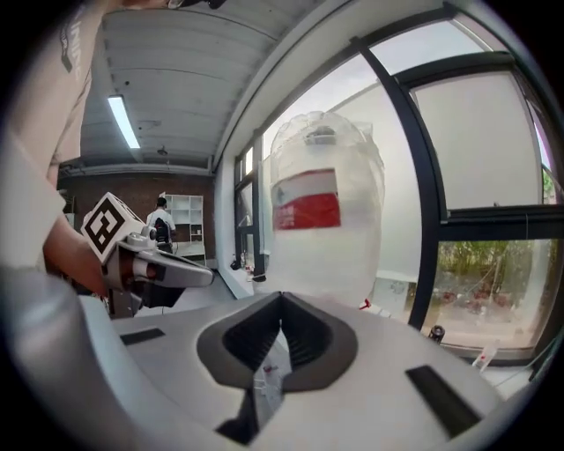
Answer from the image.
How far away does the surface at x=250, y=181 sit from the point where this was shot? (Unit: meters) 2.04
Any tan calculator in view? No.
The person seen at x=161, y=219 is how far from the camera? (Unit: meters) 1.69
